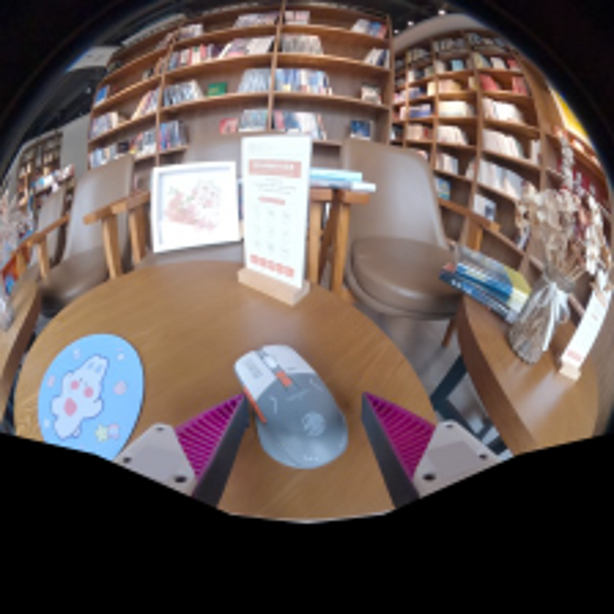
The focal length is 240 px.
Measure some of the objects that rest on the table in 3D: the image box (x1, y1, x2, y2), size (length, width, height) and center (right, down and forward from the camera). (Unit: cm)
gray computer mouse: [236, 345, 348, 469]; [11.0, 6.3, 3.6]; [-1.5, 8.1, 18.3] cm

